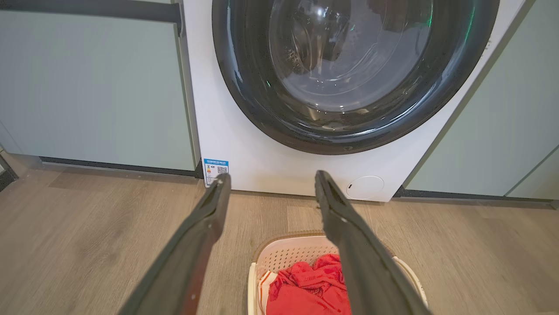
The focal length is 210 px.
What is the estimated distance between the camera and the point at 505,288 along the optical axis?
0.554 metres

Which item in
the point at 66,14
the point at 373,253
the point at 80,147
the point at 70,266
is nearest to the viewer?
the point at 373,253

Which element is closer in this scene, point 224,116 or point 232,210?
point 224,116

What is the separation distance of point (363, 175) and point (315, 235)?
0.268 m

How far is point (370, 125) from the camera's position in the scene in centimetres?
48.4

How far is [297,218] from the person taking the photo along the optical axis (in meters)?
0.647

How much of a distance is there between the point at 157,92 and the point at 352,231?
52.1cm

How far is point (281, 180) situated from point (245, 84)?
12.30 inches

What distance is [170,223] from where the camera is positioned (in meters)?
0.586

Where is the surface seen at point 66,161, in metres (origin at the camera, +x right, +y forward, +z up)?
(-0.639, 0.617, -0.030)

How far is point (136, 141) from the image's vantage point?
55.9cm

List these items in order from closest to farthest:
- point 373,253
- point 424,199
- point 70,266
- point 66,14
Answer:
point 373,253 < point 66,14 < point 70,266 < point 424,199

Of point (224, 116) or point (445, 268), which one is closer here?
point (224, 116)

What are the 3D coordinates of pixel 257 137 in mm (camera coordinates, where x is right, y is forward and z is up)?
(-53, 533, 35)

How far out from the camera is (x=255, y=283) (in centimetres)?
35.5

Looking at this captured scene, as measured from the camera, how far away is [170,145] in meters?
0.569

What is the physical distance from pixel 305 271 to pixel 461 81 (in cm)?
50.5

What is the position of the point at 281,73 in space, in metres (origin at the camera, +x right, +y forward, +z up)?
(0.007, 0.444, 0.162)

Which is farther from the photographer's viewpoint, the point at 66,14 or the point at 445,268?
the point at 445,268

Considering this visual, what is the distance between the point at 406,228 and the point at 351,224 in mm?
748

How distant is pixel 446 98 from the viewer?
42.8cm

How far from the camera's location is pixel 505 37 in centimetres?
40.3

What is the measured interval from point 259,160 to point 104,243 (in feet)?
1.452
